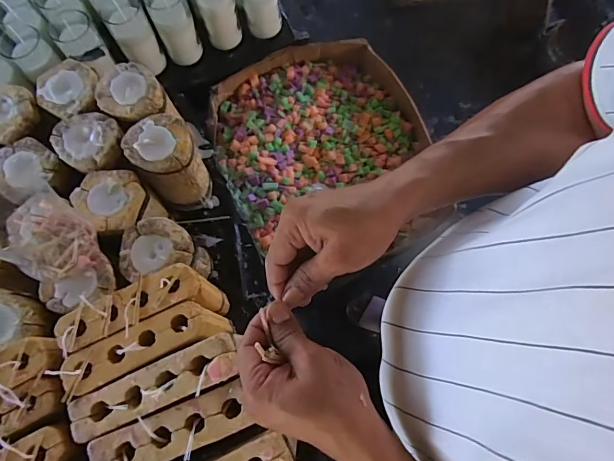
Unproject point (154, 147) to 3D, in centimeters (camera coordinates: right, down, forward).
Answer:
(-20.9, -11.3, 56.1)

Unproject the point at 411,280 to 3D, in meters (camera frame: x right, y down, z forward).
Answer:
(0.092, 0.044, 0.365)

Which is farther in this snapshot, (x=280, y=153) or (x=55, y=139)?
(x=280, y=153)

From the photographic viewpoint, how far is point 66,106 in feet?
1.916

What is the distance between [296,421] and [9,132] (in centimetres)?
57.4

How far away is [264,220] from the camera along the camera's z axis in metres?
0.760

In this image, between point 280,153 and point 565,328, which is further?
point 280,153

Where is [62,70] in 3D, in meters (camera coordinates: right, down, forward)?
(-0.354, -0.232, 0.595)

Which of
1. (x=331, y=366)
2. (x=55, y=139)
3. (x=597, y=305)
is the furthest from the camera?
(x=55, y=139)

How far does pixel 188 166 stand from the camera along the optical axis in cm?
58.4

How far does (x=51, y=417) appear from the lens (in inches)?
17.08

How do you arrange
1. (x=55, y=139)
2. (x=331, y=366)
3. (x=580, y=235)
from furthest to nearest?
(x=55, y=139)
(x=331, y=366)
(x=580, y=235)

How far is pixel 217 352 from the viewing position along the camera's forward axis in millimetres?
440

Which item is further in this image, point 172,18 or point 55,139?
point 172,18

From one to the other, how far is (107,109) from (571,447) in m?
0.627

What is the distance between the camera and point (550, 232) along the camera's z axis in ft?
0.781

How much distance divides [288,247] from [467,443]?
18.3 cm

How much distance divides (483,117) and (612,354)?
0.247m

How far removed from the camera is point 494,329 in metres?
0.255

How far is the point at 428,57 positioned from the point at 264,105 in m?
1.120

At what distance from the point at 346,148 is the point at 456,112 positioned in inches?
35.93

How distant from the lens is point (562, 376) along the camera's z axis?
0.211 meters

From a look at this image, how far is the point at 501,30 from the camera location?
1.579m
